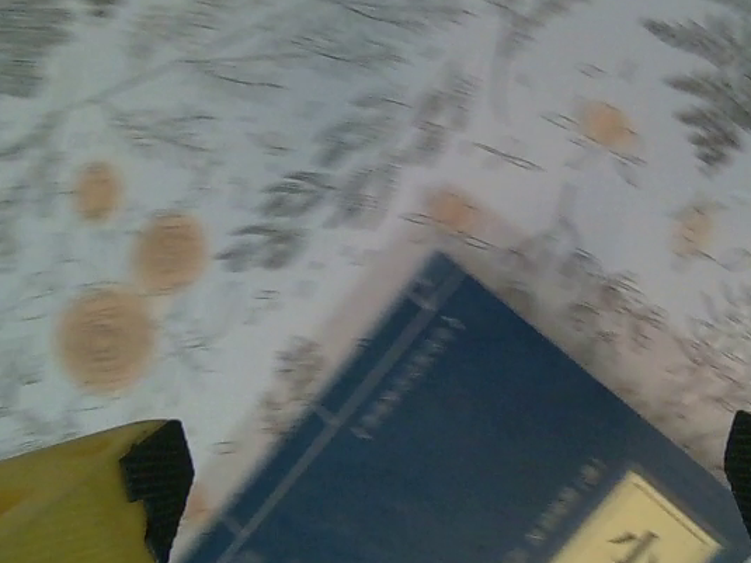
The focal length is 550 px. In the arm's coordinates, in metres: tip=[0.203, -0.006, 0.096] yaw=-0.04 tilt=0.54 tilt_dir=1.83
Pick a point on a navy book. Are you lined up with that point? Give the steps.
Navy book: at (475, 459)
Spot straight below the gripper: (497, 368)
Offset right in the image ≈ -0.007 m
Offset up in the image ≈ -0.028 m
Image right, in the arm's axes = (cos(yaw), sin(yaw)) = (cos(-0.04), sin(-0.04)) = (0.999, -0.040)
Image up, in the arm's axes = (-sin(yaw), cos(yaw)) = (0.040, 0.999)
Move = offset right × image right + offset up × image up = -0.007 × (0.999, -0.040) + (-0.028) × (0.040, 0.999) = (-0.008, -0.028) m
Goal = tip + move = (0.203, -0.006) + (-0.008, -0.028) = (0.195, -0.034) m
Length of the move = √((-0.008)² + (-0.028)²) = 0.029 m
Lined up (within 0.02 m)? 0.029 ≥ 0.02, so no
